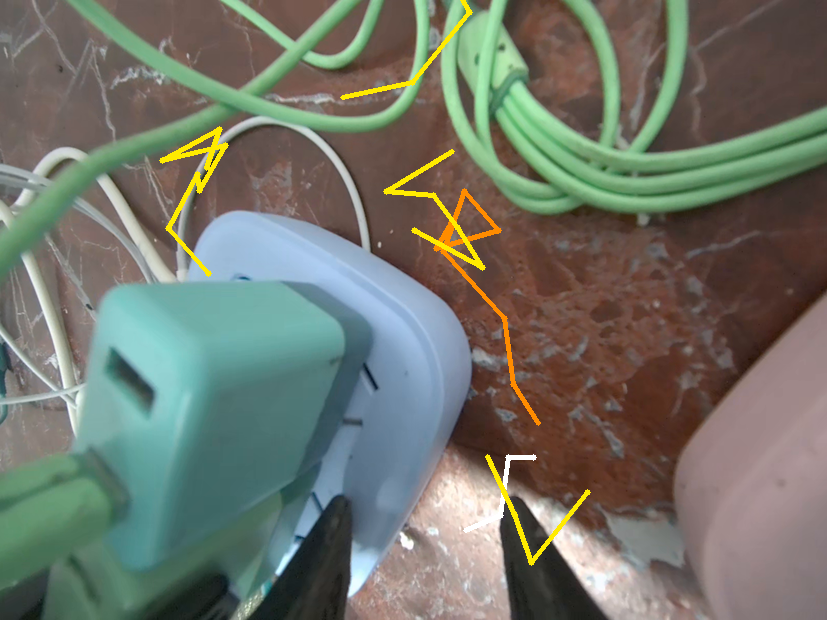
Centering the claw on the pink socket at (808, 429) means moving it sixty-three millimetres to the right and forty-six millimetres up.
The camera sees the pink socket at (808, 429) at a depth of fifty-six millimetres.
